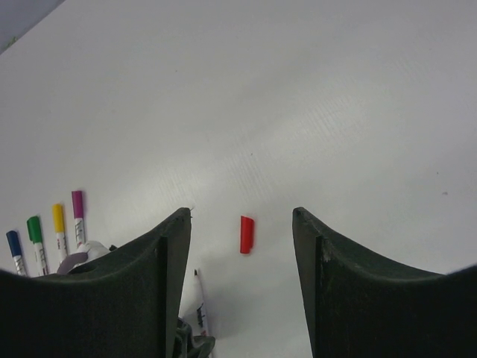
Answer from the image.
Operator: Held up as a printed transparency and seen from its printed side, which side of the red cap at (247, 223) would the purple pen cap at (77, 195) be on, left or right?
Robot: left
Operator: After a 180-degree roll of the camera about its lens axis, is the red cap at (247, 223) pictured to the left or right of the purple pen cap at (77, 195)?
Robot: left
